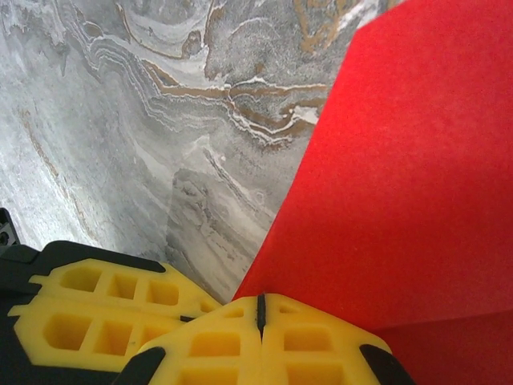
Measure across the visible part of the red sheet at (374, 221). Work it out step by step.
Physical size: about 6.4 cm
Opposite edges: (374, 22), (374, 330)
Size in pixels = 330 - 22 = 308 px
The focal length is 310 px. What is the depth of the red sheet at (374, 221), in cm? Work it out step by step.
Distance from the camera = focal length * physical size / size in pixels = 310 * 6.4 / 308 = 6.4 cm
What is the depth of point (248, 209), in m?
0.093
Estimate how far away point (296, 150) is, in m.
0.078
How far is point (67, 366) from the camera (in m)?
0.071
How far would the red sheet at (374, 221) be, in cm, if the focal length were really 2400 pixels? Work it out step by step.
Distance from the camera = focal length * physical size / size in pixels = 2400 * 6.4 / 308 = 49.9 cm
